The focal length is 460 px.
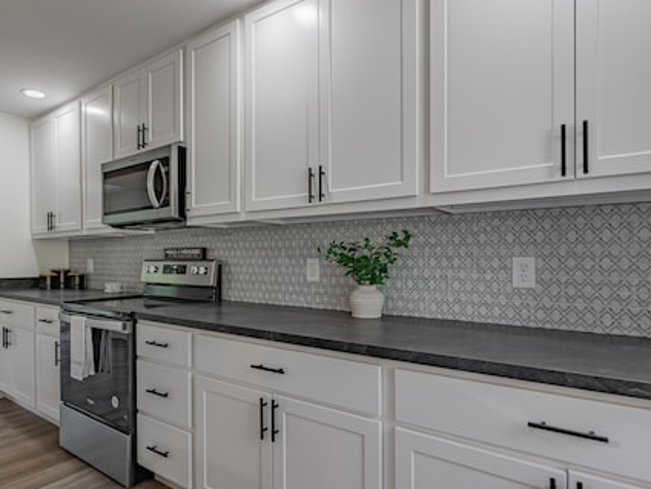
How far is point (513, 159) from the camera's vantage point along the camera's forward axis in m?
1.52

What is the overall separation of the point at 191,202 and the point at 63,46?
3.88ft

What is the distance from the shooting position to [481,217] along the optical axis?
191 centimetres

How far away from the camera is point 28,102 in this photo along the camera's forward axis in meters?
3.48

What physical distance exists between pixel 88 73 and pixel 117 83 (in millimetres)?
198

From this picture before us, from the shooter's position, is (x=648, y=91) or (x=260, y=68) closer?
(x=648, y=91)

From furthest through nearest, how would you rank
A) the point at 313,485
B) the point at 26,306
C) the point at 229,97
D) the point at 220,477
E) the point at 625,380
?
the point at 26,306 > the point at 229,97 > the point at 220,477 > the point at 313,485 > the point at 625,380

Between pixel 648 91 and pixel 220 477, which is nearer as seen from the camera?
pixel 648 91

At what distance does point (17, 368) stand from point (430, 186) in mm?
3317

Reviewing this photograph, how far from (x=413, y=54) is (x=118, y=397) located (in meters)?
2.12

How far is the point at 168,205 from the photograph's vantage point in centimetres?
252

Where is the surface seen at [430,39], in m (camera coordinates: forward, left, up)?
(1.69, -0.37, 0.73)

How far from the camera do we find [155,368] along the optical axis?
2.16 meters

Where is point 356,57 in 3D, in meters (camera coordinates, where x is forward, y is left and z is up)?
(1.88, -0.12, 0.75)

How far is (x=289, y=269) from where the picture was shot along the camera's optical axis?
2.51 m

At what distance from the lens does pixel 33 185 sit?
151 inches

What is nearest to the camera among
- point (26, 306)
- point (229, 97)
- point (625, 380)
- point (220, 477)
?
point (625, 380)

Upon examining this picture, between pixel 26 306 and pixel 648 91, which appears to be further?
pixel 26 306

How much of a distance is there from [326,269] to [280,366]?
0.77 metres

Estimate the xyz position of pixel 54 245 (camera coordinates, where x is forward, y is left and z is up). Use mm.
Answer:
(4066, 2478, -9)

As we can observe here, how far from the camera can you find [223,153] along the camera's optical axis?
7.68 ft

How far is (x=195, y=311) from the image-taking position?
2293 millimetres

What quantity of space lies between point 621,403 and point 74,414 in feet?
8.80
